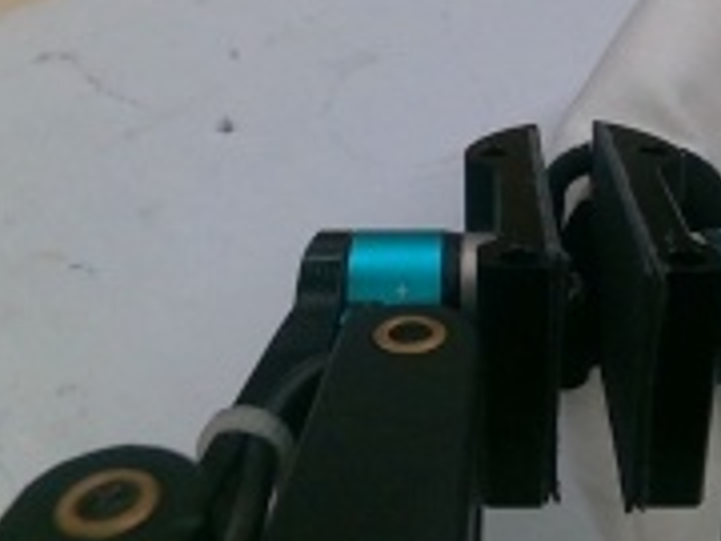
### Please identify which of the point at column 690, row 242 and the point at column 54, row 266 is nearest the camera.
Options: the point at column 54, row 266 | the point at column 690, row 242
the point at column 690, row 242

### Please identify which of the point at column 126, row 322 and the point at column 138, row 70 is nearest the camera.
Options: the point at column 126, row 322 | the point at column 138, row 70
the point at column 126, row 322

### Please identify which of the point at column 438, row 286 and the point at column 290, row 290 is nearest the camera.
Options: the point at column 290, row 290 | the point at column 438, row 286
the point at column 438, row 286

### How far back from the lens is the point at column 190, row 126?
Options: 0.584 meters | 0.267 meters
0.267 meters

